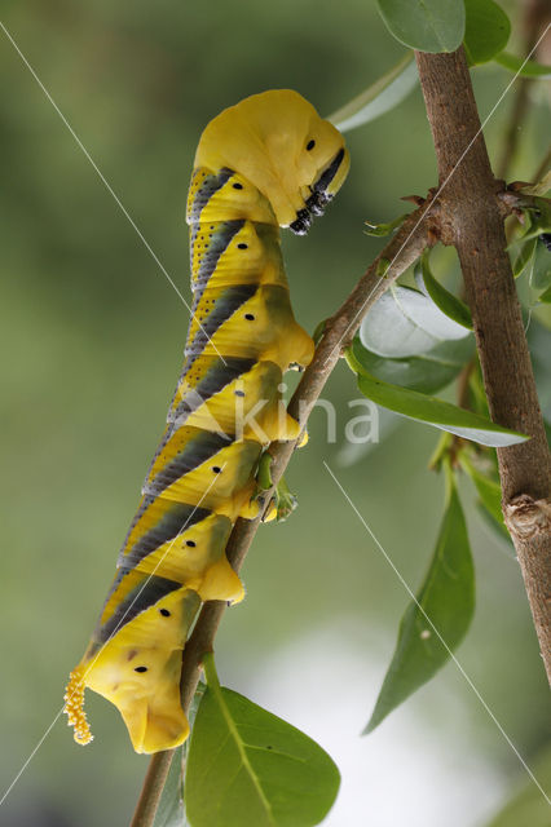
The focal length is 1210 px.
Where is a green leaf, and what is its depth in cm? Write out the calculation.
Position in the image: (433, 614)
Edges: (366, 733), (452, 474)
Size in pixels = sqrt((452 - 366)^2 + (733 - 474)^2) = 273 px
Real size: about 4.4 cm
Distance from the camera = focal length * real size / size in pixels = 1210 * 4.4 / 273 = 19.5 cm
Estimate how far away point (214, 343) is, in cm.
18.8
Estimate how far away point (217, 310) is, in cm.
19.0
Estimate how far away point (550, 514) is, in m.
0.142
